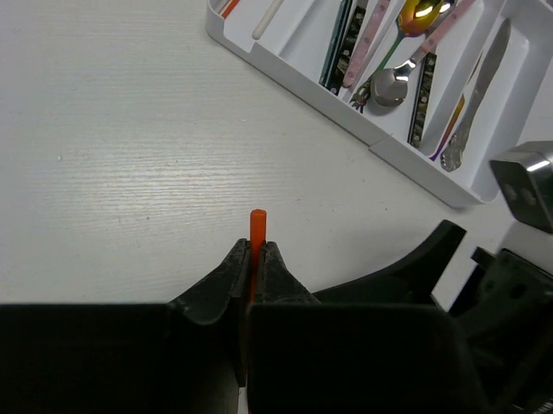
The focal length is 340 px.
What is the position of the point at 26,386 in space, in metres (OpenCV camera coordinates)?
(-0.021, 0.016, 0.029)

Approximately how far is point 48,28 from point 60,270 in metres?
0.214

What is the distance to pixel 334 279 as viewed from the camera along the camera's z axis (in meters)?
0.341

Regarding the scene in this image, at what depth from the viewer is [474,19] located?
413 mm

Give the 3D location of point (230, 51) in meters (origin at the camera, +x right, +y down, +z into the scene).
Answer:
(-0.040, -0.159, 0.337)

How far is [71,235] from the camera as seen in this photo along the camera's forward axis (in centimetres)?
28.5

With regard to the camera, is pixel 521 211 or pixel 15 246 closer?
pixel 521 211

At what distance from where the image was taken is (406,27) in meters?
0.378

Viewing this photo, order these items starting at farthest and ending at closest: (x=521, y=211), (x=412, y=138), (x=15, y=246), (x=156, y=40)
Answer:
(x=412, y=138)
(x=156, y=40)
(x=15, y=246)
(x=521, y=211)

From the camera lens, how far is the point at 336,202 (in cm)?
35.0

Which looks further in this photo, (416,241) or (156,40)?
(416,241)

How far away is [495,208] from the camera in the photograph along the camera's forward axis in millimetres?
401

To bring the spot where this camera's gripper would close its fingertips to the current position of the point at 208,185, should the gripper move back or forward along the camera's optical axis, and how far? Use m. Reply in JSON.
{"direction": "forward", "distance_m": 0.169}

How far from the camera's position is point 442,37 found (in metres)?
0.398

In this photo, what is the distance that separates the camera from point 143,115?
0.310 meters

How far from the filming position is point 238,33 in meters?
0.338

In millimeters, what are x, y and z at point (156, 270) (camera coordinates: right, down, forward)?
(-100, 53, 300)

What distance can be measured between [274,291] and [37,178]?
0.923ft

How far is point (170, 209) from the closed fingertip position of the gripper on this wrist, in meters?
0.180

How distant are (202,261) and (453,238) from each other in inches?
8.05

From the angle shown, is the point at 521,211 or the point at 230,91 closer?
the point at 521,211

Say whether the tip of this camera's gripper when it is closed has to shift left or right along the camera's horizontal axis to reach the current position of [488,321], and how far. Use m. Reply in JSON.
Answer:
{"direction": "right", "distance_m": 0.094}

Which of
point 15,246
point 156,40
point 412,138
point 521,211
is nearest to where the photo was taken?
point 521,211

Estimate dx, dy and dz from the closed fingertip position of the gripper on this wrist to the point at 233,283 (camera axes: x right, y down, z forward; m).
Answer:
(-0.005, 0.004, -0.055)

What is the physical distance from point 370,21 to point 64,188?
35.3cm

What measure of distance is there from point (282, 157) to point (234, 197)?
6.4cm

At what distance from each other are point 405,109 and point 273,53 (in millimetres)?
166
